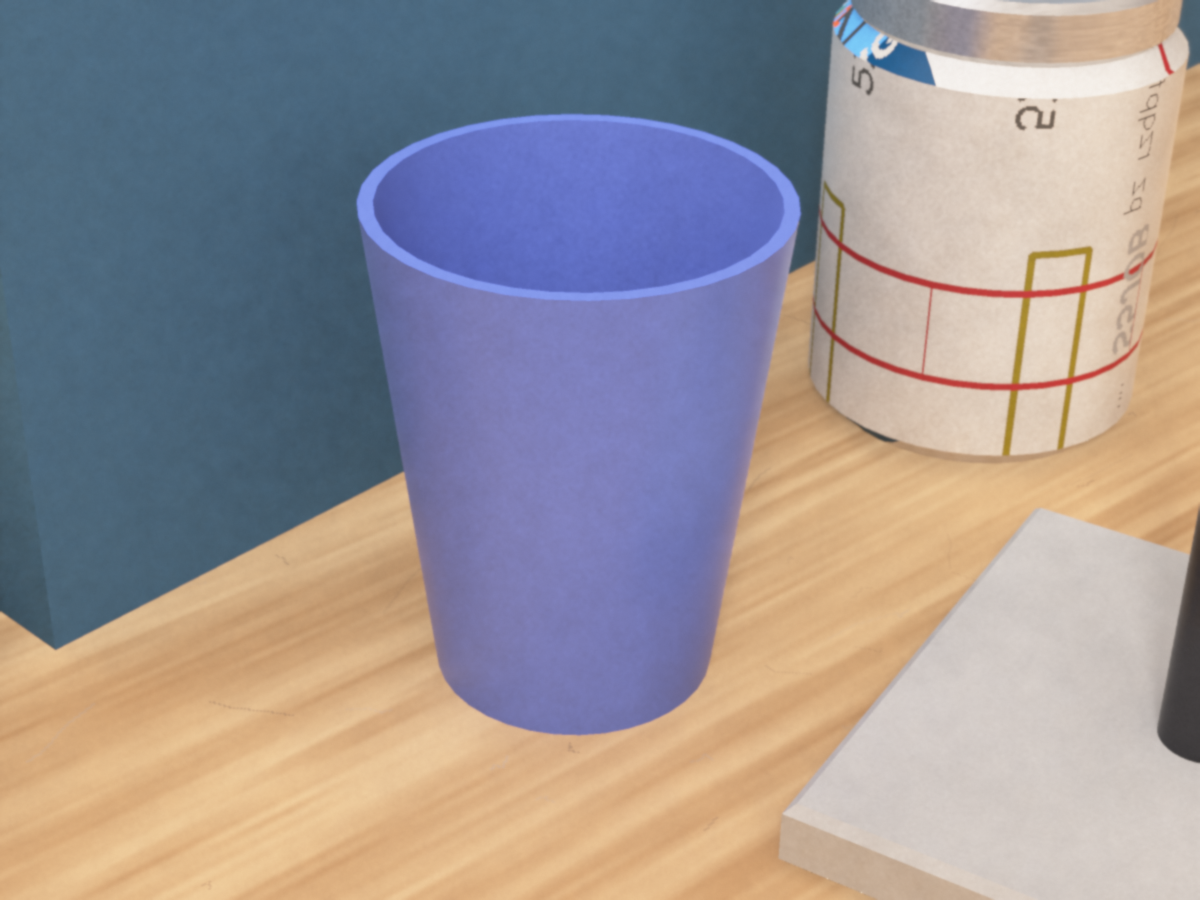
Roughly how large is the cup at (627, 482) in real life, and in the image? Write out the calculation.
True size ≈ 12.5 cm
Edges: (562, 115), (668, 712)
Apparent size = √((668 - 562)² + (712 - 115)²) = 606 px
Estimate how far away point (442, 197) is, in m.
0.436
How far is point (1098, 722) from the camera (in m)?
0.421
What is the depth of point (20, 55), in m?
0.399
